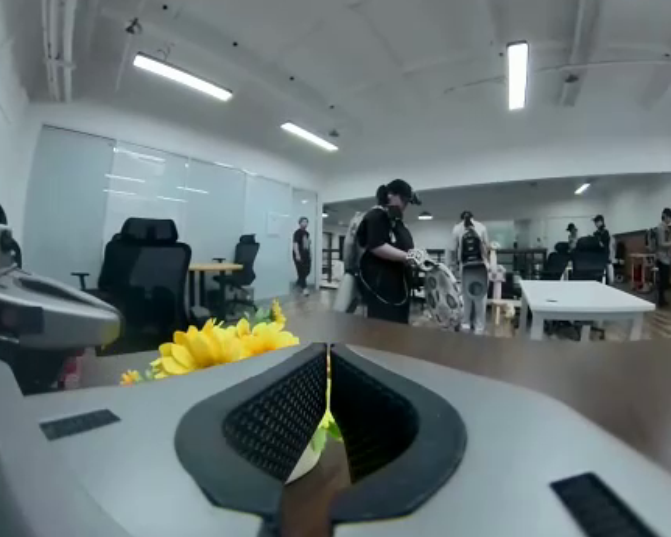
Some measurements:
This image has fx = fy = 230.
farther from viewpoint point [284, 105] vs point [463, 358] ... point [284, 105]
farther from viewpoint point [266, 45] vs point [416, 31] ... point [266, 45]
farther from viewpoint point [316, 47] vs point [422, 159] ... point [422, 159]
point [305, 170] camera range (centimetres) ... 499
line length point [422, 159] to point [316, 47] (centimetres) ... 278
